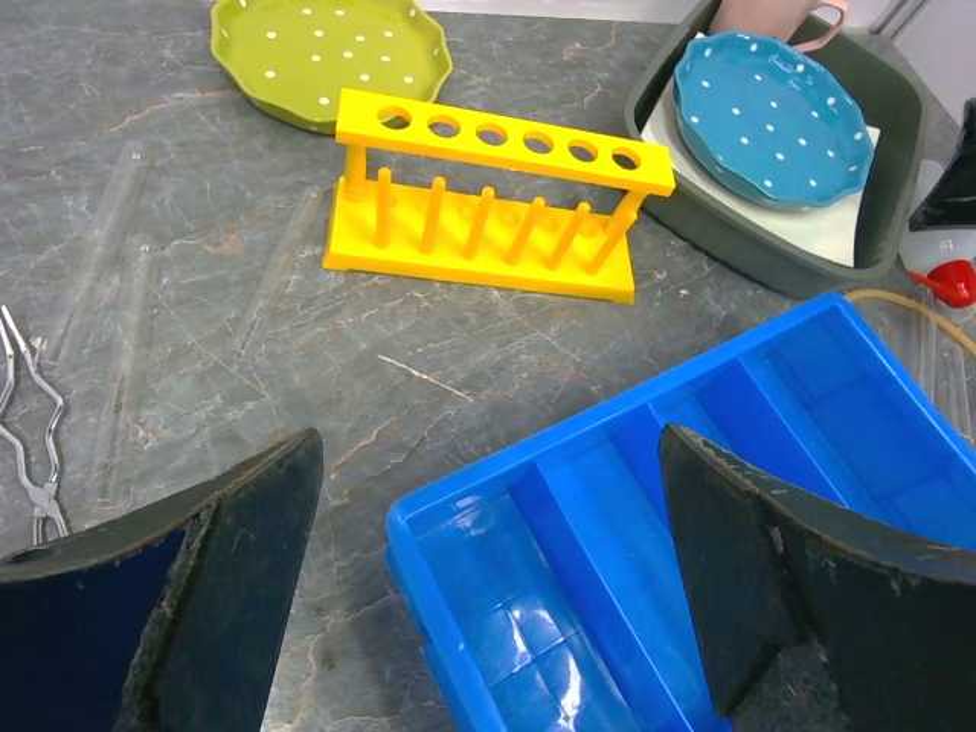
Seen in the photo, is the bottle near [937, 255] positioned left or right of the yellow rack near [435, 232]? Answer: Right.
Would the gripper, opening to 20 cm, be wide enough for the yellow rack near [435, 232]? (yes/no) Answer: Yes.
